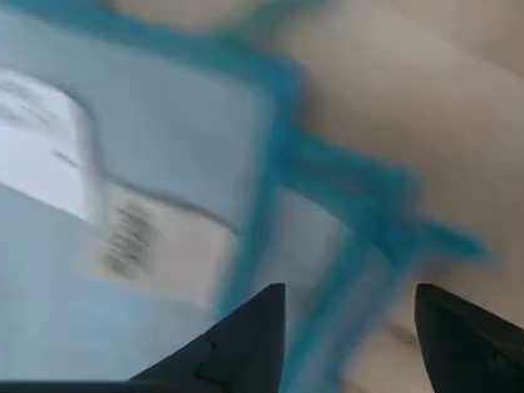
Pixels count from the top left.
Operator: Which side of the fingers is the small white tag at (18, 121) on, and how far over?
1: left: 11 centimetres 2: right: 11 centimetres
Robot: 1: left: 11 centimetres
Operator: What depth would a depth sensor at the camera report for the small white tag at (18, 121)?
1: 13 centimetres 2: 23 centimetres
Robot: 1: 13 centimetres
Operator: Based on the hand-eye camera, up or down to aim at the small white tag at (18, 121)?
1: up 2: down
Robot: 1: up
